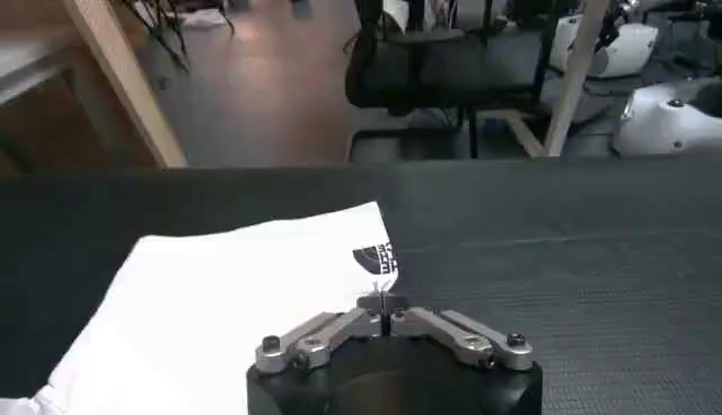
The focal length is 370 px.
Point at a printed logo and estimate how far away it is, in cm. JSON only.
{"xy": [375, 258], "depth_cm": 24.7}
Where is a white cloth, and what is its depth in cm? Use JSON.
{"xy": [211, 291], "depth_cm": 23.6}
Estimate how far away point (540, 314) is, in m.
0.207
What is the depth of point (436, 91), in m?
1.292
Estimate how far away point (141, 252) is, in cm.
26.7
